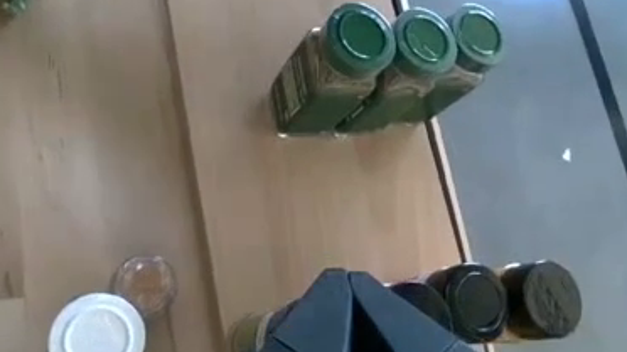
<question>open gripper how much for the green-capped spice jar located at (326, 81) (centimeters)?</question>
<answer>5 cm or so.</answer>
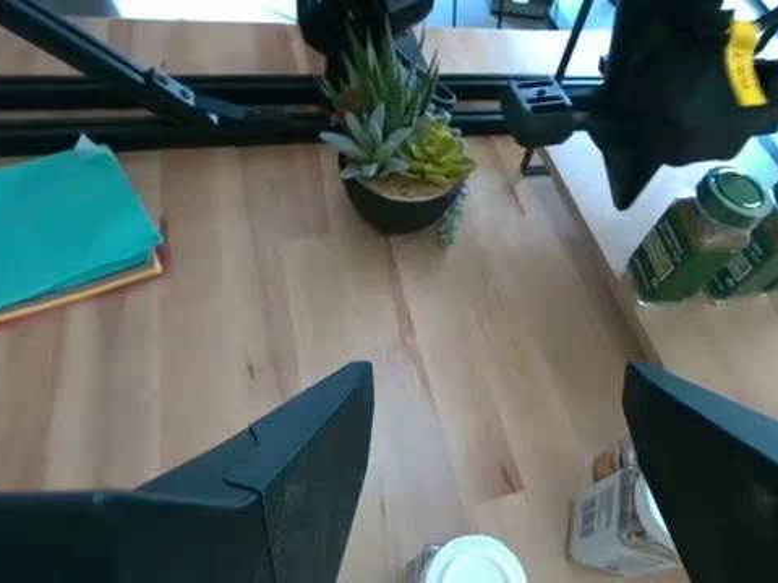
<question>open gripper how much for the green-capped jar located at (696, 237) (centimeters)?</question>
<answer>5 cm or so.</answer>
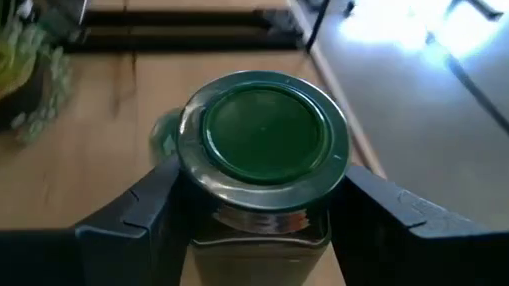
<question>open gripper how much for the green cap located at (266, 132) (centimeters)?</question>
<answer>3 cm or so.</answer>
